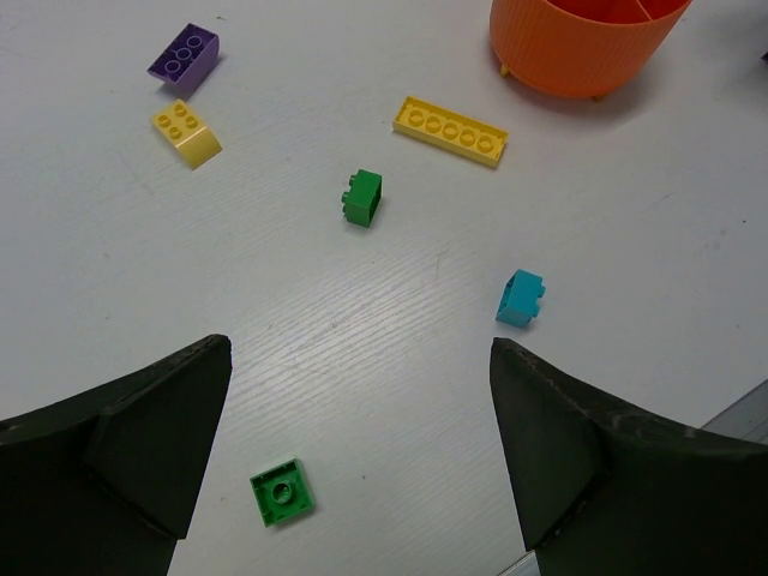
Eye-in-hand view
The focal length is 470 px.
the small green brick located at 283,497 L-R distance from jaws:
0.054 m to the left.
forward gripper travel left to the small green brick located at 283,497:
0.008 m.
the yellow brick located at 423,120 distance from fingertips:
0.311 m.
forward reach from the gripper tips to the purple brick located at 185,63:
0.337 m.
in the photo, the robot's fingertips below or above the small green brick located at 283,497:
Above.
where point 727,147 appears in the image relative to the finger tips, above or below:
Above.
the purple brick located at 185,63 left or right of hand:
Left.
